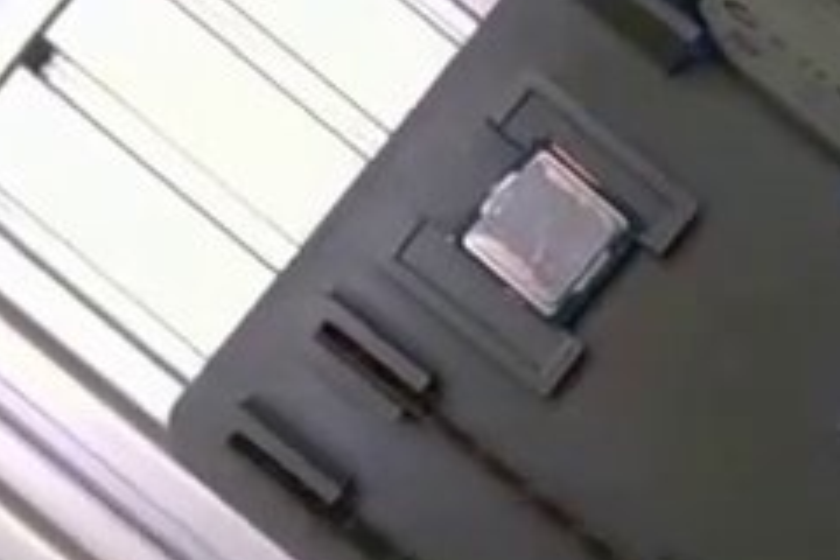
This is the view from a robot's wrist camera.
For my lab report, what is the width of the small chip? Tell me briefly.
About 35 millimetres.
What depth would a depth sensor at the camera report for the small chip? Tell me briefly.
355 millimetres from the camera.
